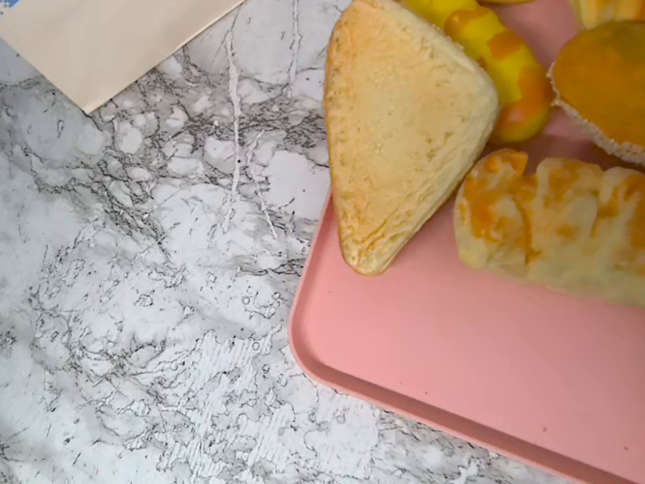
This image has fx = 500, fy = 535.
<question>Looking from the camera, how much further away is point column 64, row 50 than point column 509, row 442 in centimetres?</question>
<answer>9.8 cm</answer>
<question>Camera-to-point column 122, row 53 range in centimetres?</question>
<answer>40.2 cm</answer>
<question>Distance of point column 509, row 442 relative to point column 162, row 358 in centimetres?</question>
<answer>22.6 cm</answer>
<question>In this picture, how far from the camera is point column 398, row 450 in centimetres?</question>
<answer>29.3 cm</answer>
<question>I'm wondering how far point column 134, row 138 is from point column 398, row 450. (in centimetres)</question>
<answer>30.1 cm</answer>
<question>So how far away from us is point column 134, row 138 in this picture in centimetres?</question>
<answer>40.4 cm</answer>
